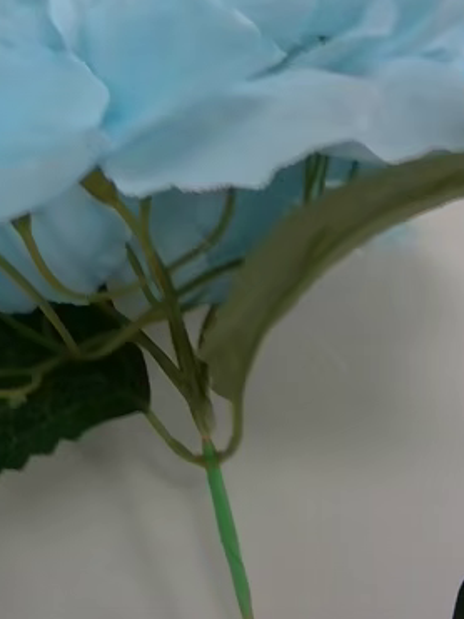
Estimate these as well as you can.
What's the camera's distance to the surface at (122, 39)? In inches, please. about 3.1 inches
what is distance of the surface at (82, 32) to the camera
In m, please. about 0.079 meters
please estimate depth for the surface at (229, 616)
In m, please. about 0.180 meters
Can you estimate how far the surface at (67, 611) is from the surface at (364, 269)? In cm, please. about 12.6 centimeters
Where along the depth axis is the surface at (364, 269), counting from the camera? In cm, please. about 20.4 centimeters
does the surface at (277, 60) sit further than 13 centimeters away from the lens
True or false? false
